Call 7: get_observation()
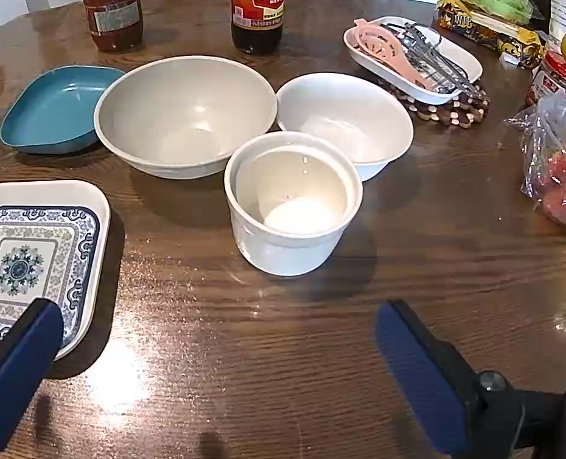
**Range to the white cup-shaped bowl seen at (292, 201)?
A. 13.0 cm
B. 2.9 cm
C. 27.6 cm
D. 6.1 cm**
C

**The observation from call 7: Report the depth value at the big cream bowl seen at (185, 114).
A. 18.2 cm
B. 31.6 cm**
B

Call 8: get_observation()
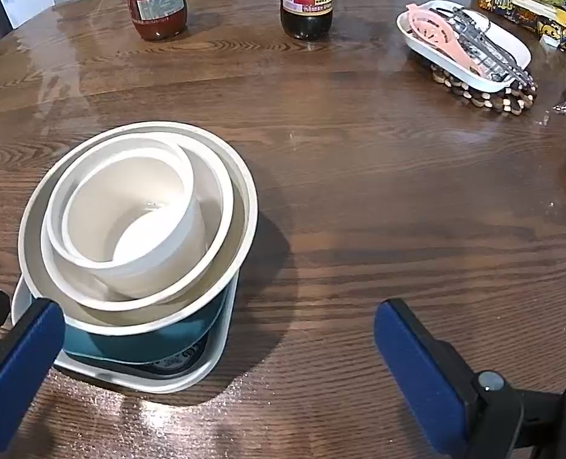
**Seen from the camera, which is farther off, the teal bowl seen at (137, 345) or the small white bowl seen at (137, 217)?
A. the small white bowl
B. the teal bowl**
A

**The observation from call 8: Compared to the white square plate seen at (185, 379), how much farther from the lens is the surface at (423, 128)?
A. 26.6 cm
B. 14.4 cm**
B

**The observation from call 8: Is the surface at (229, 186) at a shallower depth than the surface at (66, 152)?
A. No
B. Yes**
B

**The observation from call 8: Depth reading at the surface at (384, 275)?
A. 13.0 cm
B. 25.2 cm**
B

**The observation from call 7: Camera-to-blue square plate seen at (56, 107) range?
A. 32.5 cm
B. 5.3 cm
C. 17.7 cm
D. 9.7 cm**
A

